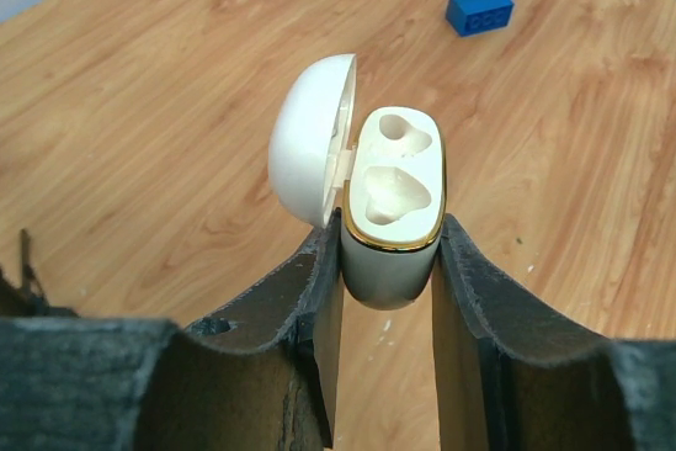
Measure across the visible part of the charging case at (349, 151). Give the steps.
True size ≈ 4.9 cm
Endpoints: (295, 81), (432, 259)
Size in pixels = √((432 − 295)² + (259 − 81)²) = 225 px
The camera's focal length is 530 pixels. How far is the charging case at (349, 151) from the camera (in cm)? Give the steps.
Distance from the camera = focal length × true size ÷ size in pixels = 530 × 4.9 ÷ 225 = 11.5 cm
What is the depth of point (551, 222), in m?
0.458
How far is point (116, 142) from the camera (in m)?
0.461
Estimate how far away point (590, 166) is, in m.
0.501
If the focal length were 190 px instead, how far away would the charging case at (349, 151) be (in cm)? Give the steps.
Distance from the camera = focal length × true size ÷ size in pixels = 190 × 4.9 ÷ 225 = 4.1 cm
